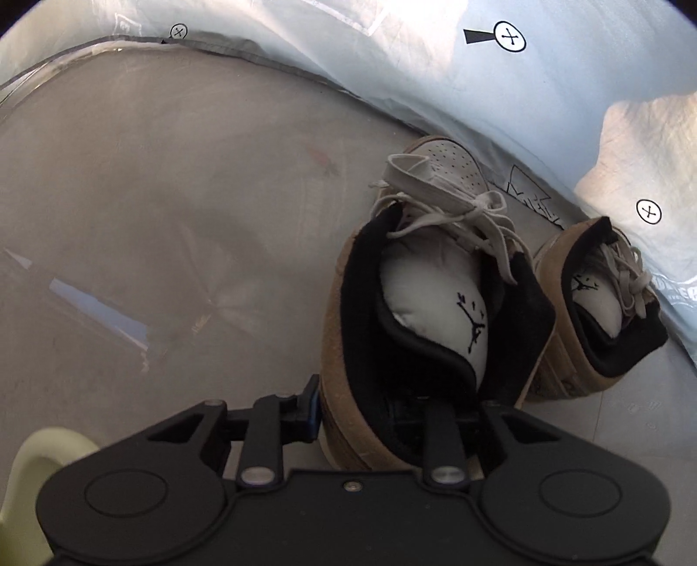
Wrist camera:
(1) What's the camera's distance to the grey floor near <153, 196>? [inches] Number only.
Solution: 7.0
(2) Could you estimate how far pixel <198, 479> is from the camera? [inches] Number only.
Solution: 2.0
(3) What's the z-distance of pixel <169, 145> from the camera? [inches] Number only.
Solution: 7.7
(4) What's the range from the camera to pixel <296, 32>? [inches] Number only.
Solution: 8.6
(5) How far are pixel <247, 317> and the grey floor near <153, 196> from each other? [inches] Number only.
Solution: 4.4
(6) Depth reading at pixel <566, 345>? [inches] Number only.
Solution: 4.7
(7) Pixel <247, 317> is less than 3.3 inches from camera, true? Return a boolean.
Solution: False
